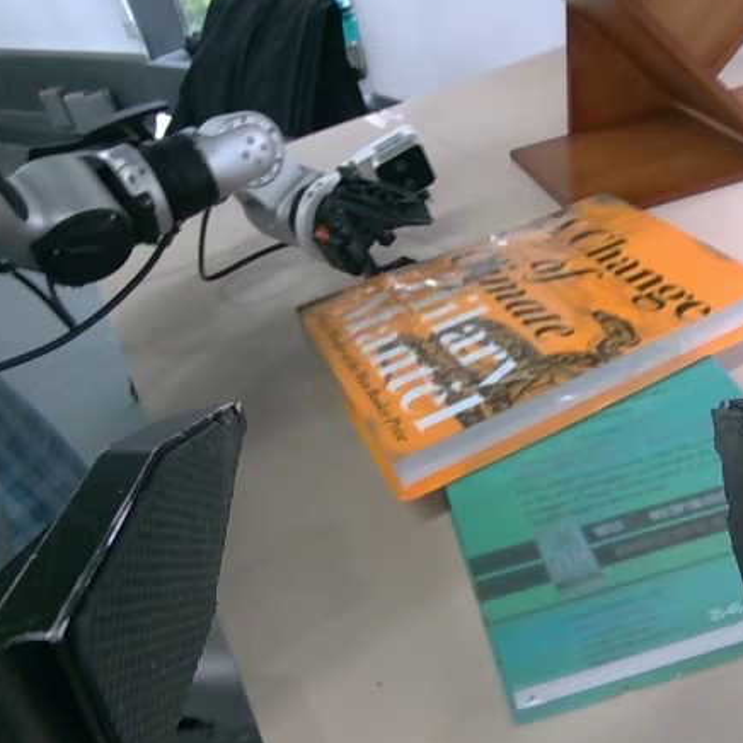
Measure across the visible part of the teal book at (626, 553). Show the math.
Real size ≈ 12.4 cm
Endpoints: (586, 419), (665, 680)
Size in the image = √((665 − 586)² + (680 − 419)²) = 273 px
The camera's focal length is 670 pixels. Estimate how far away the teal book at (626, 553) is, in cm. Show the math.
Depth = focal length × real size / size in the image = 670 × 12.4 / 273 = 30.4 cm
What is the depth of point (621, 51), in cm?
62.6
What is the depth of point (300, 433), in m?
0.408
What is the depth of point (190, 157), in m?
0.465
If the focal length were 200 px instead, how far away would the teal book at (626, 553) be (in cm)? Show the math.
Depth = focal length × real size / size in the image = 200 × 12.4 / 273 = 9.1 cm
